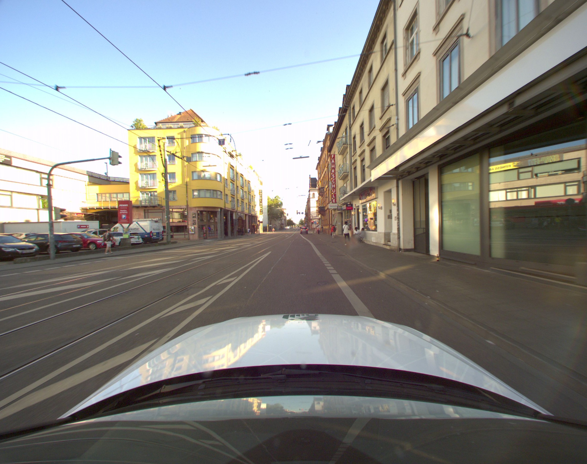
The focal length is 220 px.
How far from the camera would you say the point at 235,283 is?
6261 millimetres

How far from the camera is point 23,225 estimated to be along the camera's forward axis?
81.6 ft

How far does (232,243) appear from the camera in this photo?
80.3ft

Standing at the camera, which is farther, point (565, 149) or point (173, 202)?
point (173, 202)

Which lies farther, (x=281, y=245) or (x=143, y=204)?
(x=143, y=204)

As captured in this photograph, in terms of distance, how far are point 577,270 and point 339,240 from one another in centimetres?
1712

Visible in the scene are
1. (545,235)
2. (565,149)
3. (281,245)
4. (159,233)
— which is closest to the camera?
(545,235)

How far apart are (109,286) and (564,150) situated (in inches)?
601

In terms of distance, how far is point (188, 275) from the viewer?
7.48m

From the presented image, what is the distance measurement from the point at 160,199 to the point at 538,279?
1532 inches

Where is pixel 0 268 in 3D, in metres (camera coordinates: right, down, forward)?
(-14.14, 1.75, 10.45)

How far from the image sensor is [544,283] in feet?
15.1

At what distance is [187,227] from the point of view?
3892cm

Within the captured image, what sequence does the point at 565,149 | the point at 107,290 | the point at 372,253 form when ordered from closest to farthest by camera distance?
the point at 107,290
the point at 565,149
the point at 372,253

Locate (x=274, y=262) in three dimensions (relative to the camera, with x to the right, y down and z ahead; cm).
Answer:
(-104, 140, 971)

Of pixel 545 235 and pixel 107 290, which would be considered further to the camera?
pixel 107 290

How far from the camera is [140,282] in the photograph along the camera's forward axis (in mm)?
6652

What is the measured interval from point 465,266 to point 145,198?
39495mm

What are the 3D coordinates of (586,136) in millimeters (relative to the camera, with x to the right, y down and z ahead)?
(5346, -1717, 4068)

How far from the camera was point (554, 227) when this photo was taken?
4.78 metres

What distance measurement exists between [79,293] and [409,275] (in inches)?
346

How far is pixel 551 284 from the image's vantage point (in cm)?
448

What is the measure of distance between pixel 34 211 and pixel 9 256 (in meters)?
23.8
